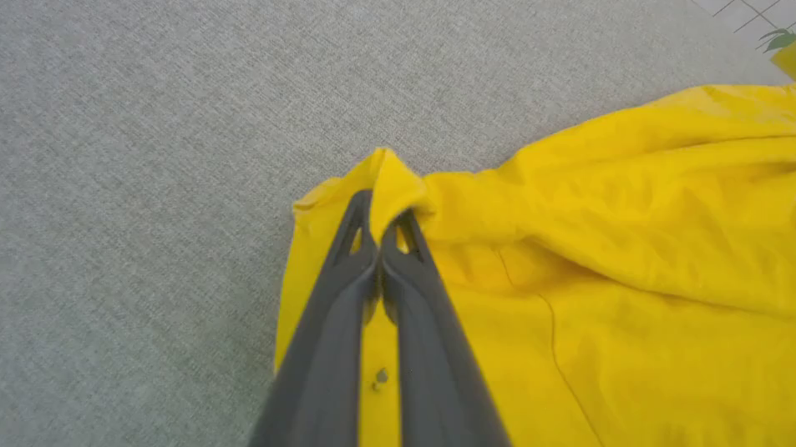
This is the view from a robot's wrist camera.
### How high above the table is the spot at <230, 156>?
0 millimetres

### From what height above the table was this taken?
152 millimetres

